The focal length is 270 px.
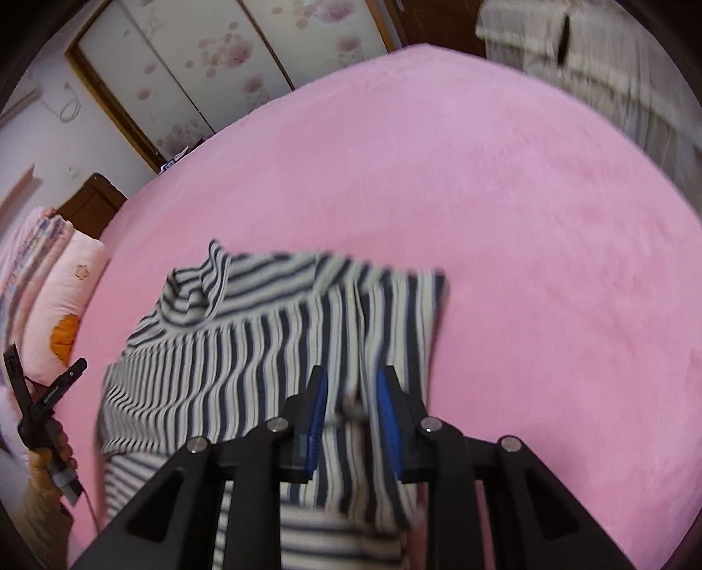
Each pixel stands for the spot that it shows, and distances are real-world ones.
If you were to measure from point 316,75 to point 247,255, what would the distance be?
1792mm

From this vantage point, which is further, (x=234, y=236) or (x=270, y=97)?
(x=270, y=97)

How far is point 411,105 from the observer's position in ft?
1.132

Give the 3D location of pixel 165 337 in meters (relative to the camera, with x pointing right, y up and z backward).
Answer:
(-0.224, -0.042, -0.266)

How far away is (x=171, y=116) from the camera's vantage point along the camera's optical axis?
4.400 ft

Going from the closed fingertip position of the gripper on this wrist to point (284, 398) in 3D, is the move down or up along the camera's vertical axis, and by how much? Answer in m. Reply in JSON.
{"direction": "down", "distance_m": 0.029}

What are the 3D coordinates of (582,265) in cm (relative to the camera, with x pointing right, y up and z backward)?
(15.9, 2.6, -13.4)

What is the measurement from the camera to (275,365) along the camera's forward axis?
190mm

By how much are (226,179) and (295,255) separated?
407mm

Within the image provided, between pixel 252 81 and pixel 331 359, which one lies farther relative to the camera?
pixel 252 81

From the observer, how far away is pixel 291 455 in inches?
2.69

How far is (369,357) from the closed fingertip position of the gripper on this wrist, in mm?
34

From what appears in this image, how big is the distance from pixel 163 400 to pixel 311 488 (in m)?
0.194

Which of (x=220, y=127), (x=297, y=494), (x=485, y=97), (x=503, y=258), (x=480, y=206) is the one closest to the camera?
(x=297, y=494)

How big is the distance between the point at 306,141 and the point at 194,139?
1922mm

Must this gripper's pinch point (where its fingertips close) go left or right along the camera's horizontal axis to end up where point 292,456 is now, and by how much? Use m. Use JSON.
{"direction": "left", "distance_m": 0.018}

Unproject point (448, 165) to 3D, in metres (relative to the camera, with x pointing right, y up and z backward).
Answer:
(0.097, 0.138, -0.233)

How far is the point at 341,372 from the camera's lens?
165mm

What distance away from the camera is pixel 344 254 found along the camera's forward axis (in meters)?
0.222

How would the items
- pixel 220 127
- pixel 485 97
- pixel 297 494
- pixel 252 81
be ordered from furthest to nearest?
1. pixel 220 127
2. pixel 252 81
3. pixel 485 97
4. pixel 297 494

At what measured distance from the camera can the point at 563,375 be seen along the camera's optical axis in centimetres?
11.1

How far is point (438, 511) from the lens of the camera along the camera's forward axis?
4.4 cm

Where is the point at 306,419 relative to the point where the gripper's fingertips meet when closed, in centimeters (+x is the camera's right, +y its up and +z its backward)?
(-1.6, -0.2, 4.6)

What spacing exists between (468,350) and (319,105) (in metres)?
0.693

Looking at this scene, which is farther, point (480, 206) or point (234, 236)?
point (234, 236)

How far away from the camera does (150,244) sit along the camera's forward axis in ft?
1.706

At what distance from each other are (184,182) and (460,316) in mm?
945
